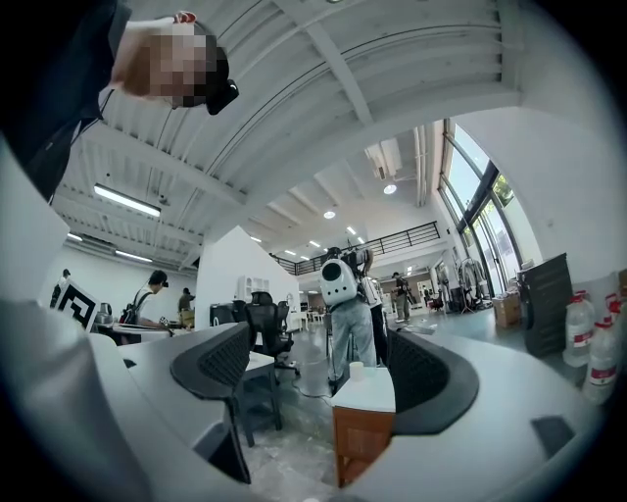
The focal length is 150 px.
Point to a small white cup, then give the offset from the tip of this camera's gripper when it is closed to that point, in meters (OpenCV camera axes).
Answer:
[356,372], offset (0.237, 0.602, 0.570)

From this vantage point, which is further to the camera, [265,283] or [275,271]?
[275,271]

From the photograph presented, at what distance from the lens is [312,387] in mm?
1285

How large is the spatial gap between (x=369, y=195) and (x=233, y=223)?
19.182 ft

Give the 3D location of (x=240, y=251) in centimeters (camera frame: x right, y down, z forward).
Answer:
(-201.7, -5.5, 380.6)

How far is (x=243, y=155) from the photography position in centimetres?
141.2

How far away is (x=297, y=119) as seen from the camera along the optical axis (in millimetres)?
1123

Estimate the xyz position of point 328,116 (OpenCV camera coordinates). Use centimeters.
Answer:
(13.6, -131.1, 111.6)

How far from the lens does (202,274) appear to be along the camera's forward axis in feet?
8.299

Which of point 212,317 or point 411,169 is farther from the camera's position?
point 411,169

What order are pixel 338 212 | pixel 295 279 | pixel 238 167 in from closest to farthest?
1. pixel 238 167
2. pixel 295 279
3. pixel 338 212

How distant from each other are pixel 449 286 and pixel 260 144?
245.43 inches

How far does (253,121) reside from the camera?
1060 mm

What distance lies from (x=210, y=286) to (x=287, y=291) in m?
3.110

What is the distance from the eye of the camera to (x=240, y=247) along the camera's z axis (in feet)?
12.595

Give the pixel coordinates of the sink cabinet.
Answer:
[363,431]

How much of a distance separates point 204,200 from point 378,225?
6.402m

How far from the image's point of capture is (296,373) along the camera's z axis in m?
1.652

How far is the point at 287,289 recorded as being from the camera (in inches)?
216.10
